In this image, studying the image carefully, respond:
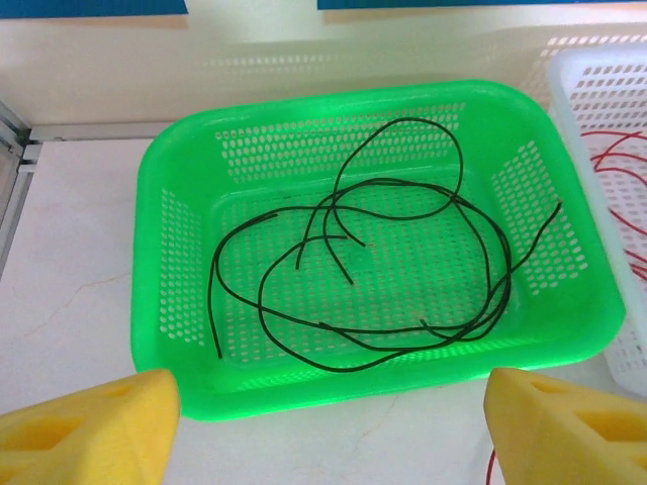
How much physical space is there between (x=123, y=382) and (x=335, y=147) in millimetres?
352

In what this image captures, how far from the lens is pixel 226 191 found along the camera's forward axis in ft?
1.41

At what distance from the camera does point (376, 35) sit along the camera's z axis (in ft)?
1.33

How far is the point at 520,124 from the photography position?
1.233 feet

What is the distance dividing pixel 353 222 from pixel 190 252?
16.7 centimetres

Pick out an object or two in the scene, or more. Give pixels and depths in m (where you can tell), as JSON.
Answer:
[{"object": "perforated plastic basket", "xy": [167, 304], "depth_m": 0.320}, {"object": "thin wires", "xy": [403, 120]}]

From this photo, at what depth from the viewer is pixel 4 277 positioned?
40.8 centimetres

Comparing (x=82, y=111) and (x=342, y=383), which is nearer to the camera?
(x=342, y=383)

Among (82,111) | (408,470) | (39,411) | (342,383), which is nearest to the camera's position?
(39,411)

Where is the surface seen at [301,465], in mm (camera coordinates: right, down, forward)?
(-19, 192, 339)

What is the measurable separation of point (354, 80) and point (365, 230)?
17.9 centimetres

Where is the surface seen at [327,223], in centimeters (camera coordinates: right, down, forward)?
(0.3, -1.9, 42.2)

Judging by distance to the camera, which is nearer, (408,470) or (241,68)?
(408,470)

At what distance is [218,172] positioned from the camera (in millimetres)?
408

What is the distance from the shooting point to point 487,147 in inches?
16.25

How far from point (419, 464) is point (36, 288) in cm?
40.7

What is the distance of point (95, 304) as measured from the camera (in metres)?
0.40

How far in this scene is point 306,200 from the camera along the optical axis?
1.423 ft
